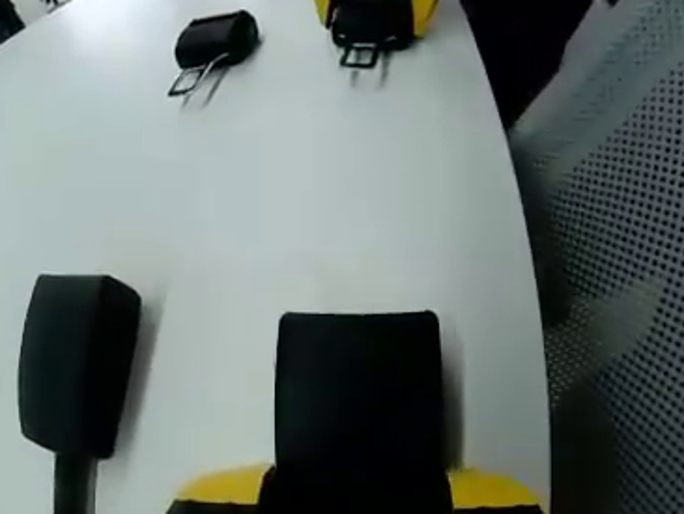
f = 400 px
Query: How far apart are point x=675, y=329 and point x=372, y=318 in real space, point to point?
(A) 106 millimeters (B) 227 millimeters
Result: (A)
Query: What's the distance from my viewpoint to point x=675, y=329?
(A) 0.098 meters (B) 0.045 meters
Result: (A)
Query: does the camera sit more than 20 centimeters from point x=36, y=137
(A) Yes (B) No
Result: (A)
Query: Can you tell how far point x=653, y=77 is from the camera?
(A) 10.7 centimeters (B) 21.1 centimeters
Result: (A)
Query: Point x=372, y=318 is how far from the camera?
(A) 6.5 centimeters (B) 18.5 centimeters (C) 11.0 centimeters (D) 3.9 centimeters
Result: (C)
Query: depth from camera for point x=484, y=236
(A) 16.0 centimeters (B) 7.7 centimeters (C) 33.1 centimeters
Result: (A)
